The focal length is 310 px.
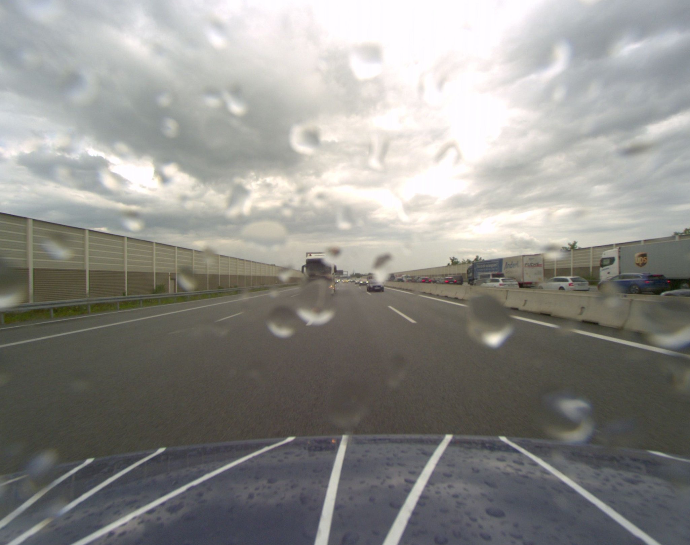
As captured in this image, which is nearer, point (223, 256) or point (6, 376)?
point (6, 376)

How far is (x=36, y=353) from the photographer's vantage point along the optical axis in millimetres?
7559

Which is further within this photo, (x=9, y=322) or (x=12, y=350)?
(x=9, y=322)

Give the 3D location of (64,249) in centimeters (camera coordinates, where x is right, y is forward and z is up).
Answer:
(-1911, 2099, 157)

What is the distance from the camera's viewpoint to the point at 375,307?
54.2 feet

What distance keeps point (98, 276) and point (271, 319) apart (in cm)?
1936

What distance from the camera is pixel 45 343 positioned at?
890 centimetres

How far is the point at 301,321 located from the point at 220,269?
128 ft

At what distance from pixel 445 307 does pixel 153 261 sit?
28.5m

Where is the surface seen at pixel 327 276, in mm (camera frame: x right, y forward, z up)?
(-1490, 26143, -394)

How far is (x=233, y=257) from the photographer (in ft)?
172

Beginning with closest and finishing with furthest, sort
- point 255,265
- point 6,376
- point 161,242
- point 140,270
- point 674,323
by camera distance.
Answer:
point 674,323, point 6,376, point 140,270, point 161,242, point 255,265

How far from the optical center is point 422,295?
998 inches

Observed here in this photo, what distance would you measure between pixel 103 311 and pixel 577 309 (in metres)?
24.1

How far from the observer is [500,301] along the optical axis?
47.1ft

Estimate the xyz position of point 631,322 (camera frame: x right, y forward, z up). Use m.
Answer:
(3.09, 3.27, -0.54)

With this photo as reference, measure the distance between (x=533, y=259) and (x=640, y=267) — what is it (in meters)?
10.3

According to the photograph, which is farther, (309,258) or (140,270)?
(140,270)

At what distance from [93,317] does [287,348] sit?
13.9 meters

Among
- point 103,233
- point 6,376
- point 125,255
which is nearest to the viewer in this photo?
point 6,376

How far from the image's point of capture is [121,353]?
7.29 m

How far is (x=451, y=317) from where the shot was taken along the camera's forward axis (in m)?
12.1

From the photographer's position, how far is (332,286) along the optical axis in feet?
86.5
